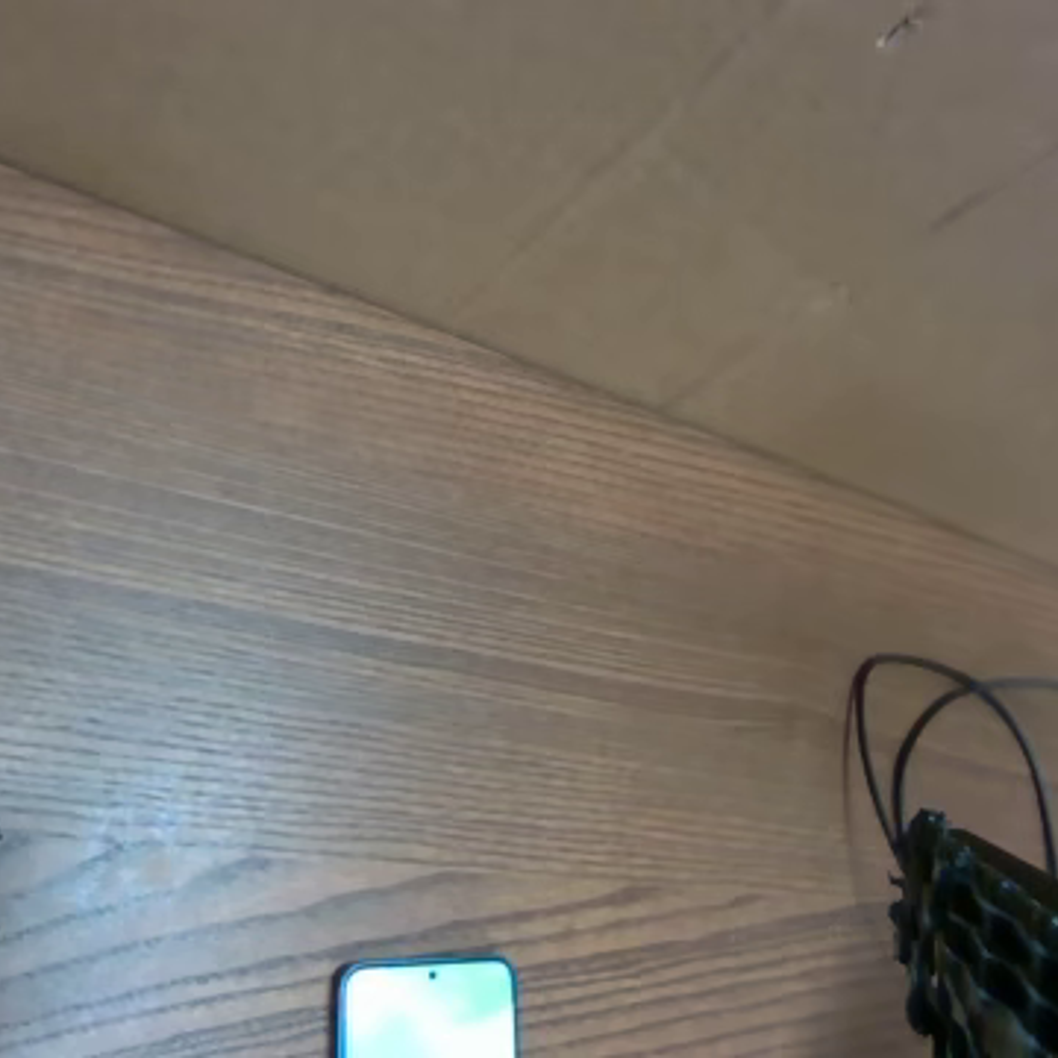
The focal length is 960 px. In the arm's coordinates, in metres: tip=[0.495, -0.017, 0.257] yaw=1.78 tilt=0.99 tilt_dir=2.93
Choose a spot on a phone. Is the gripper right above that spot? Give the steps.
Phone: pixel (424, 1009)
Where the gripper would land: (7, 915)
Error right in the image ≈ 0.147 m
Error up in the image ≈ -0.028 m
Image right, in the arm's axes = (cos(yaw), sin(yaw)) = (cos(1.78), sin(1.78)) = (-0.208, 0.978)
Image up, in the arm's axes = (-sin(yaw), cos(yaw)) = (-0.978, -0.208)
Move = error right · image right + error up · image up = 0.147 · (-0.208, 0.978) + (-0.028) · (-0.978, -0.208) = (-0.003, 0.150) m
New position = tip + move = (0.495, -0.017) + (-0.003, 0.150) = (0.492, 0.133) m
Distance to move = √((-0.003)² + 0.150²) = 0.150 m
Lined up (within 0.02 m)? 0.150 ≥ 0.02, so no
